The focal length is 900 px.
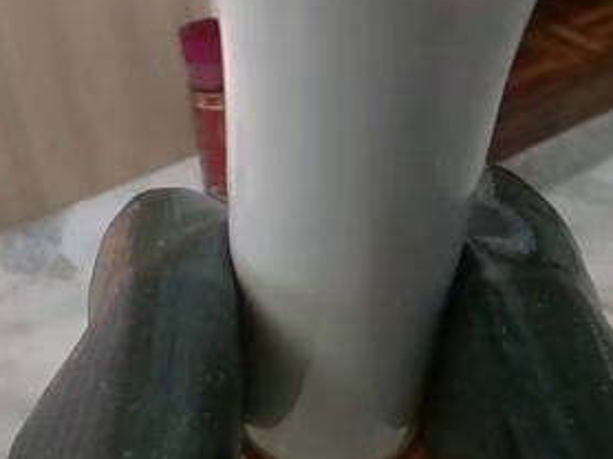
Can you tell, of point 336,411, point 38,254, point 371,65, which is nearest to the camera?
point 371,65

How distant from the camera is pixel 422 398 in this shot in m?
0.089

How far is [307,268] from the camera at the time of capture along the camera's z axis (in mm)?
73

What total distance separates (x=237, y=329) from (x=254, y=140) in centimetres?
1.8

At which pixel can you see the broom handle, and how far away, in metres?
(345,73), 0.062 metres

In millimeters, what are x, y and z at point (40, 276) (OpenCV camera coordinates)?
(-390, 69, 1314)

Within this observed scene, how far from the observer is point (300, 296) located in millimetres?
75

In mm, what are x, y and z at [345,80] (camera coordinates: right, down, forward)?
(3, -10, 63)

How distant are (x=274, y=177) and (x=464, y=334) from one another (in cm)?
2.0

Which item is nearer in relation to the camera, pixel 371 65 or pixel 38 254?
pixel 371 65

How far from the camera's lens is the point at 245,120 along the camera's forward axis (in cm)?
7.0

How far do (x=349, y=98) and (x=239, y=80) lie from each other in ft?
0.038

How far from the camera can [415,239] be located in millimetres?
71

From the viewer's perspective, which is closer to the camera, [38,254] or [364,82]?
[364,82]

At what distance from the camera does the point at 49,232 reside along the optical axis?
1396 millimetres

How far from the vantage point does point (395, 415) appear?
0.087m

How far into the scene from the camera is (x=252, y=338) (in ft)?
0.271
